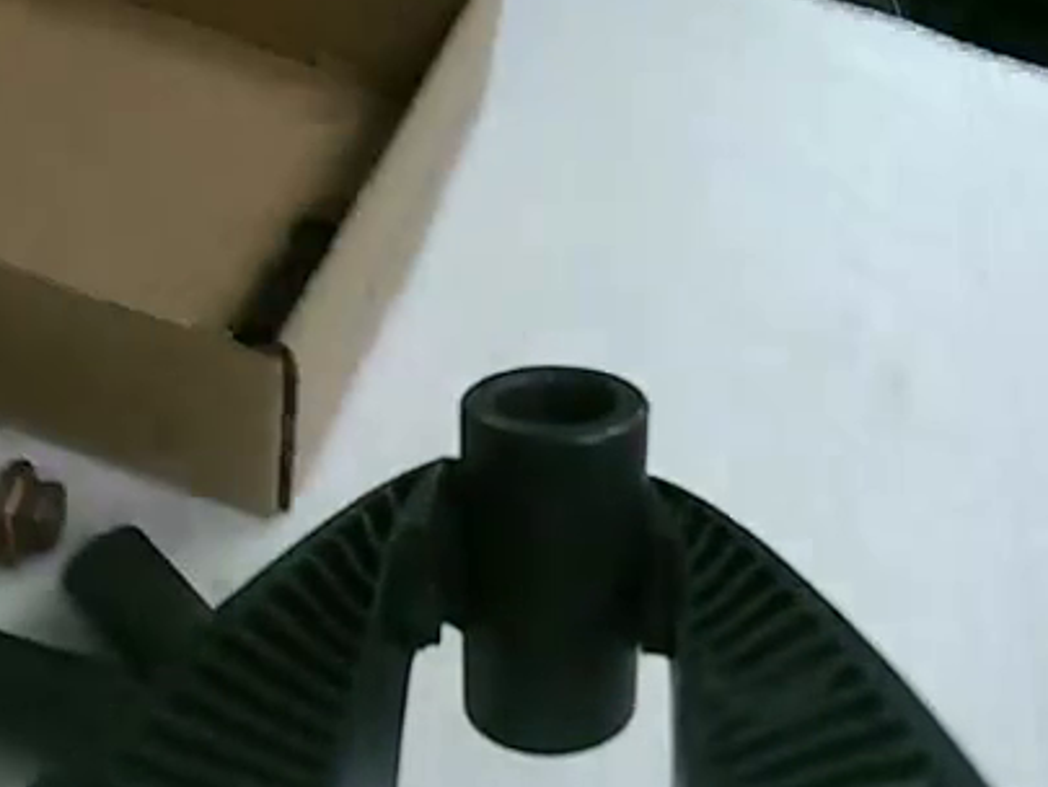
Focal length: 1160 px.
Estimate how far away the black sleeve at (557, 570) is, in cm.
12.4
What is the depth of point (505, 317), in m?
0.308
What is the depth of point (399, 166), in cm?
26.4
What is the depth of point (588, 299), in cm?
31.9
